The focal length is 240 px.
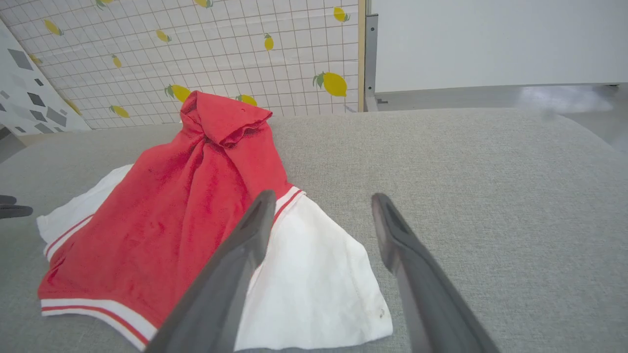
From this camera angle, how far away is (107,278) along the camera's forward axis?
21.1 centimetres

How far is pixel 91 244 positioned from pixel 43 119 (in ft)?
4.779

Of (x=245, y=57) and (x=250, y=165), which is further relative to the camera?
(x=245, y=57)

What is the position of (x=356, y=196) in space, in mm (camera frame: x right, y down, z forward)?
(45, 24, 258)

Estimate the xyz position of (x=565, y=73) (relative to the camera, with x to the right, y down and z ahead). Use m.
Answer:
(0.999, -0.401, 0.916)

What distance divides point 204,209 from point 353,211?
0.153 meters

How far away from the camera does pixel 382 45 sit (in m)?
0.922

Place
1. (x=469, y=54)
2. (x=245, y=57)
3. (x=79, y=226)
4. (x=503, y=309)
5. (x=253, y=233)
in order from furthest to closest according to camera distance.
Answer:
1. (x=469, y=54)
2. (x=245, y=57)
3. (x=79, y=226)
4. (x=503, y=309)
5. (x=253, y=233)

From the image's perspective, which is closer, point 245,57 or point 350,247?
point 350,247

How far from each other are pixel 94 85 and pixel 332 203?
1216 millimetres

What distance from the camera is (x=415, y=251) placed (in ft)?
0.251

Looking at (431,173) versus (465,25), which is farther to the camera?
(465,25)

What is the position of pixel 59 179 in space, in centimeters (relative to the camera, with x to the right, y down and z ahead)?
(-37.8, 0.7, 34.4)

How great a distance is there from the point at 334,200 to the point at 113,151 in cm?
38.0

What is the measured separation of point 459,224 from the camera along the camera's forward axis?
22.2 cm

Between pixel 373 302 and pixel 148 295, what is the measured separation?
187 millimetres

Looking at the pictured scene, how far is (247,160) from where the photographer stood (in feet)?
0.965

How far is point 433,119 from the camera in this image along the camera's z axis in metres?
0.369

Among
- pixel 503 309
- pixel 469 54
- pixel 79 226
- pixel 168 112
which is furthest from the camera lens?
pixel 168 112

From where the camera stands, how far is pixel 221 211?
0.821 ft

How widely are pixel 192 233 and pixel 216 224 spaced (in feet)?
0.073

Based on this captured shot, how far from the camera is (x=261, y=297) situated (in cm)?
18.5

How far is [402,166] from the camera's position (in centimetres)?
28.8
